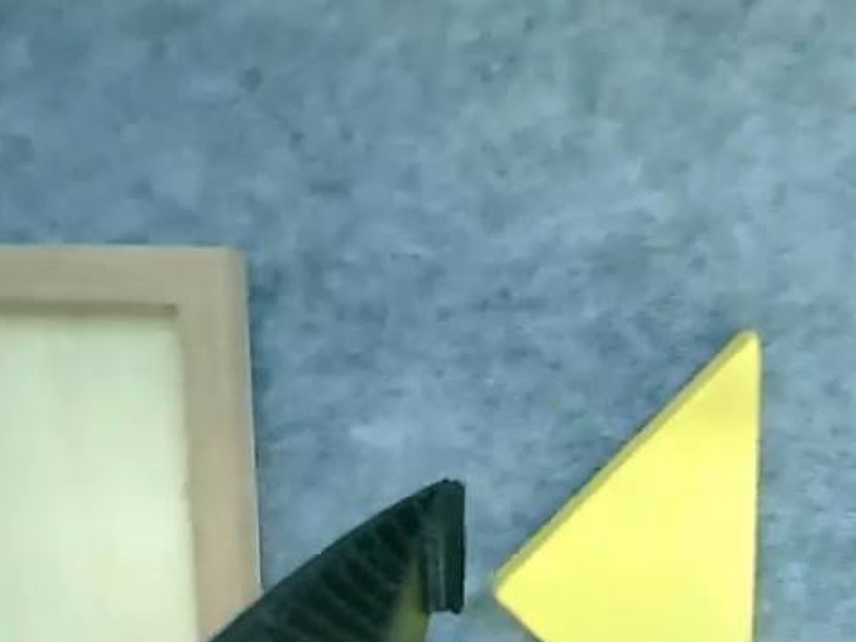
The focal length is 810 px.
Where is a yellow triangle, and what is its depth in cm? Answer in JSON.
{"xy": [630, 585], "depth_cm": 15.1}
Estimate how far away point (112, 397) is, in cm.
15.2
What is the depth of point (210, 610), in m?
0.151
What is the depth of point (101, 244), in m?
0.151
